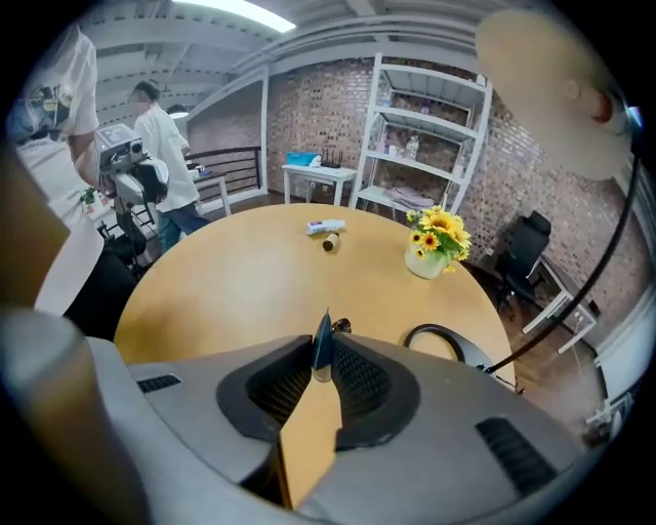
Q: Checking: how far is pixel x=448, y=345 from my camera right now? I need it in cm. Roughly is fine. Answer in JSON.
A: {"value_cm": 23}
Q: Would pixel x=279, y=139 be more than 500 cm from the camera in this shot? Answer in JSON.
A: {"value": false}
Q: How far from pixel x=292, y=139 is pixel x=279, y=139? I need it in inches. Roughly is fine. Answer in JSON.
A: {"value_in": 13}
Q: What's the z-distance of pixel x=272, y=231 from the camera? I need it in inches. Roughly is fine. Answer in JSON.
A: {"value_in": 20}
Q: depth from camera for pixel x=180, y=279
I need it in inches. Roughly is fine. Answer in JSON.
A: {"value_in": 12}
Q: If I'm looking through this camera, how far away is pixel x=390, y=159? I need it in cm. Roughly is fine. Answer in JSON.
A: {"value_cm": 121}
